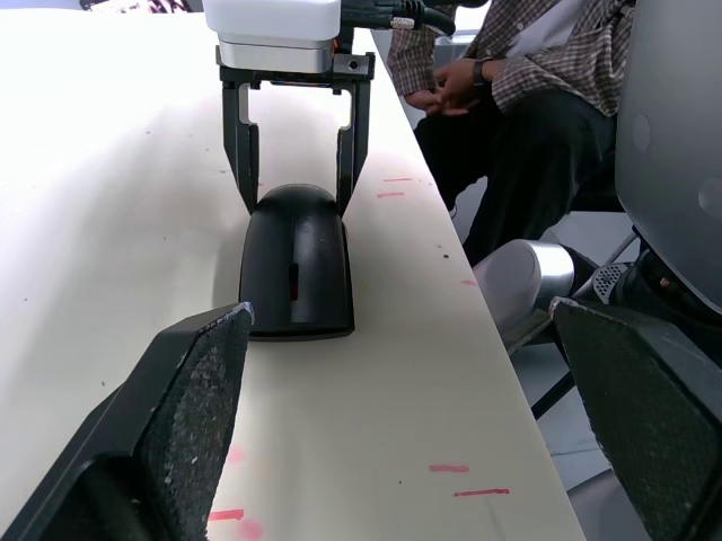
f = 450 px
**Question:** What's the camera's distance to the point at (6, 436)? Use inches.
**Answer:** 7.4 in.

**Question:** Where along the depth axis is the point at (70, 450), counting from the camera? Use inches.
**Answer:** 2.2 in.

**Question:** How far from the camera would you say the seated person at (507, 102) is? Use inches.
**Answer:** 35.7 in.

